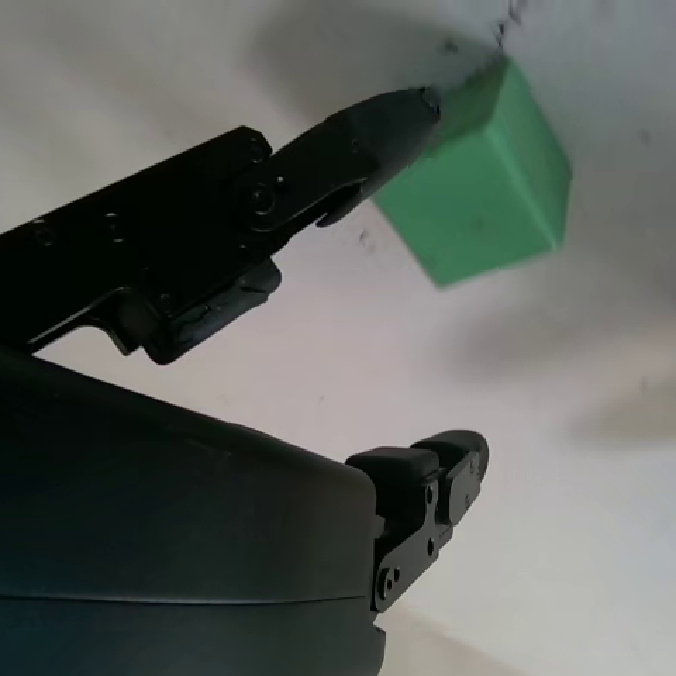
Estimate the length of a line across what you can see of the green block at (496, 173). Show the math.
Physical size ~ 6.3 cm
Edge pixels: (401, 233), (554, 138)
Size in the image = sqrt((554 - 401)**2 + (233 - 138)**2) = 180 px
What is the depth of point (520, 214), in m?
0.17
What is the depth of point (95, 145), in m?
0.28
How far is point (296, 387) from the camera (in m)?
0.38
